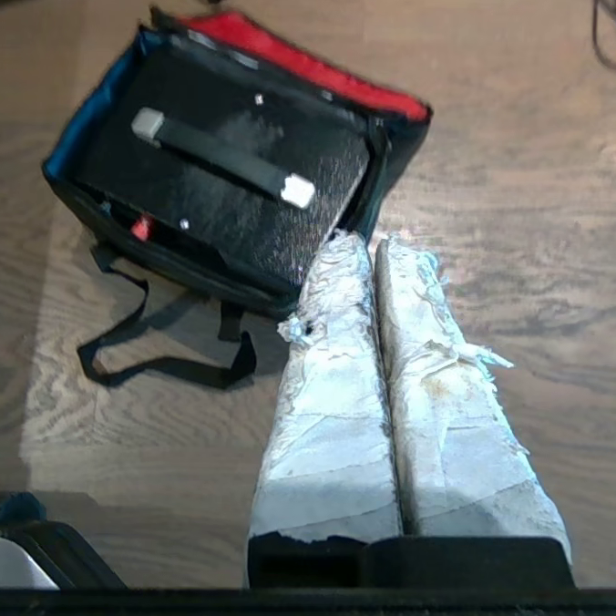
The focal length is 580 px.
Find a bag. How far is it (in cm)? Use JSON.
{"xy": [234, 149], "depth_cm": 53.5}
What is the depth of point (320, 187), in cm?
53.5
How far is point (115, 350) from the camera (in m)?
0.638
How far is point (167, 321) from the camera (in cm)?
64.5
